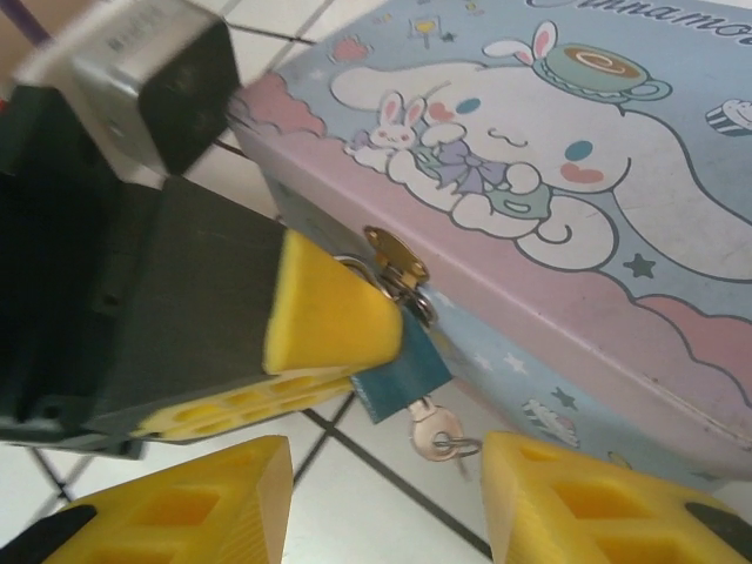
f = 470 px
Looking at the image, is the cartoon tin box located at (x=555, y=147) situated on the gripper's left or right?
Answer: right
how far in front of the tool tip is the cartoon tin box located at (x=555, y=147), along the approach
I need it in inches. Leave out the unit.
Answer: 2
As seen by the hand camera, should the hand move up or down to line up on the cartoon tin box located at (x=555, y=147)?
Answer: up
